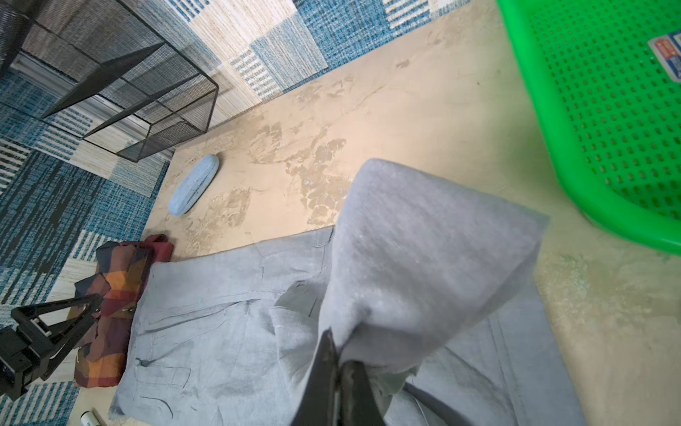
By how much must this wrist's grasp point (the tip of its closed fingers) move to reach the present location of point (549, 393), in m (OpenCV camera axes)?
(0.157, 0.075, 0.081)

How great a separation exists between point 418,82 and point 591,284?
30.3 cm

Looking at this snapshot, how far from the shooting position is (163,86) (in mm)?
576

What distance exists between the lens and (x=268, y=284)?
334 mm

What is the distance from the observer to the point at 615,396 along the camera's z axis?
170mm

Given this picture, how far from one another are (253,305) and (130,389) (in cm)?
27.4

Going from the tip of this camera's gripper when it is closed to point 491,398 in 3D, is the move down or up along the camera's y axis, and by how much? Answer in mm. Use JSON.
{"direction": "down", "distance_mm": 90}

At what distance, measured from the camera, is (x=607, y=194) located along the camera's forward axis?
13.7 cm

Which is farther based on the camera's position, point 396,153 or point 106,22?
point 106,22

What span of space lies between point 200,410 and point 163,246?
33.8 centimetres

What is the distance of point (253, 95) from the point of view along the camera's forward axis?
0.60 meters

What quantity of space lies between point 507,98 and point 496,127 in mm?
39

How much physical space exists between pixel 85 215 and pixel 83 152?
0.16 meters

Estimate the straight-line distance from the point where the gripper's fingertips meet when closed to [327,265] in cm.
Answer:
21.1

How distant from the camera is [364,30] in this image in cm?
45.3

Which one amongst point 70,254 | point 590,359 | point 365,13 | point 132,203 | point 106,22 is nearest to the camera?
point 590,359

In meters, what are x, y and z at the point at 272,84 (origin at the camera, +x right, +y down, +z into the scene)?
(-0.154, -0.281, 0.571)

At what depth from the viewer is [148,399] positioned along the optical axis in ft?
1.21

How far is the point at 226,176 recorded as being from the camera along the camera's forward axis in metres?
0.55

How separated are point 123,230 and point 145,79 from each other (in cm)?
40.7

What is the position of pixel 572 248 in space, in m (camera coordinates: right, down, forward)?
(0.205, 0.031, 0.208)

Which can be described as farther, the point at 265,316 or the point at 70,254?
the point at 70,254

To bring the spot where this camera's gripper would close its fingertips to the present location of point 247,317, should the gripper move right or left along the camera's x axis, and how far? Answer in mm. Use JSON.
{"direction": "left", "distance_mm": 124}

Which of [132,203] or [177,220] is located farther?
[132,203]

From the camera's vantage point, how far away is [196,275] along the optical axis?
0.46 meters

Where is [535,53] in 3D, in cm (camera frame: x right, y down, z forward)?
(15.3, -11.4, 18.5)

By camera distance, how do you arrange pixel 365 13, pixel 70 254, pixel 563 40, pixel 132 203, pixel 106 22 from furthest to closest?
pixel 132 203, pixel 70 254, pixel 106 22, pixel 365 13, pixel 563 40
